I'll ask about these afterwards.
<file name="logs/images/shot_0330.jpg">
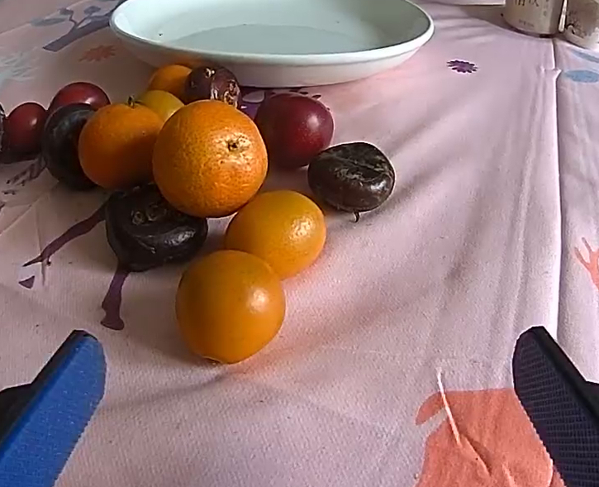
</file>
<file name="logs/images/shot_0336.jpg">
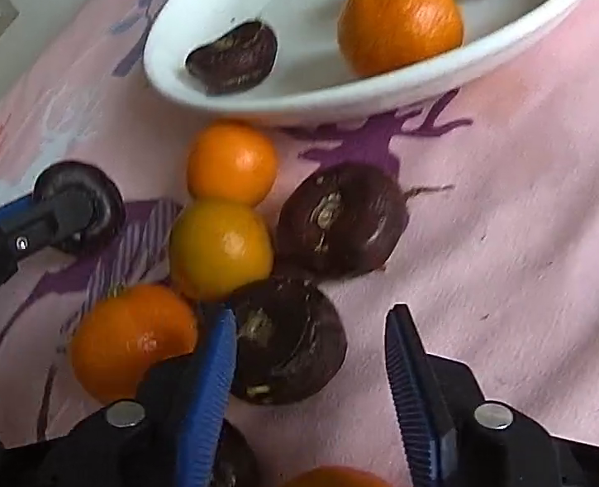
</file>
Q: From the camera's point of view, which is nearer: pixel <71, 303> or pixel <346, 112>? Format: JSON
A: {"result": "pixel <346, 112>"}
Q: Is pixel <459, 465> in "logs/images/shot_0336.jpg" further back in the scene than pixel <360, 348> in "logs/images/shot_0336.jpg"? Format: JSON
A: {"result": false}
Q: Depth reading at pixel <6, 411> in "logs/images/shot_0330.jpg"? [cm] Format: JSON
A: {"result_cm": 7.6}
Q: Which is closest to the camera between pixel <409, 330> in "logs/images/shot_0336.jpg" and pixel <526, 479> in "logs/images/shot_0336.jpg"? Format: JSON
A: {"result": "pixel <526, 479> in \"logs/images/shot_0336.jpg\""}
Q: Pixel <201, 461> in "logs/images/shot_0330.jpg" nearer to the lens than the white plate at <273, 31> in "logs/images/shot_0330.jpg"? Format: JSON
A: {"result": true}
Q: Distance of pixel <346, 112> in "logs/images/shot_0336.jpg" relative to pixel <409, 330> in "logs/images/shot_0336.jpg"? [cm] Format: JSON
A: {"result_cm": 9.1}
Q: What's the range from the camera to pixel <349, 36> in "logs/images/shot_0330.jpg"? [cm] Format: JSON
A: {"result_cm": 41.1}
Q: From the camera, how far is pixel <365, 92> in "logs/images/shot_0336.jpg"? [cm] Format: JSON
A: {"result_cm": 15.3}
